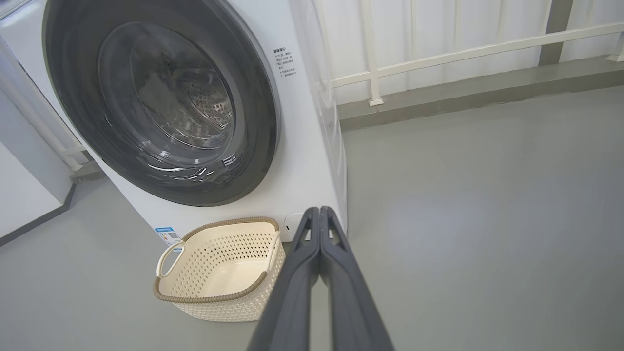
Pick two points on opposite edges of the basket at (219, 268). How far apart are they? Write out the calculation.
Real size ≈ 23.3 cm
Endpoints: (219, 222), (219, 321)
Apparent size = 321 − 222 = 99 px
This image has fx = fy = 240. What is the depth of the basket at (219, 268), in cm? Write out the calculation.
Depth = focal length × real size / apparent size = 240 × 23.3 / 99 = 56.5 cm
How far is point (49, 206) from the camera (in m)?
1.23
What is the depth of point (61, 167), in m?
1.41
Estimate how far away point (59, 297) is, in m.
0.72
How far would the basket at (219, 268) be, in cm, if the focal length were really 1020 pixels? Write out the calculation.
Depth = focal length × real size / apparent size = 1020 × 23.3 / 99 = 240.1 cm
